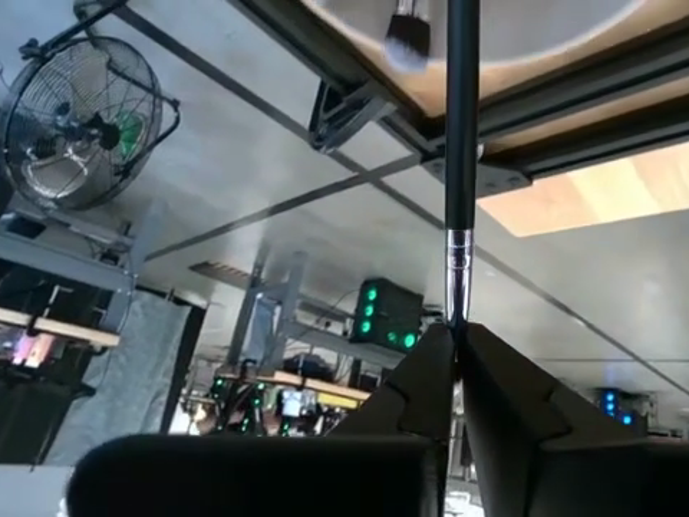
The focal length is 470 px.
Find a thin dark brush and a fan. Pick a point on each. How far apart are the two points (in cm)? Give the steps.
Thin dark brush: pixel (460, 160), depth ≈ 9.8 cm
Fan: pixel (83, 106), depth ≈ 138.9 cm
Difference across the image ≈ 109.4 cm
Depth difference = 138.9 - 9.8 = 129.1 cm
Straight-line distance = √(difference across the image² + depth difference²) = √(109.4² + 129.1²) = 169.2 cm
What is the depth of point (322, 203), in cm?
238.5
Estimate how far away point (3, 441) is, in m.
2.860
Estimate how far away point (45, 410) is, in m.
3.021
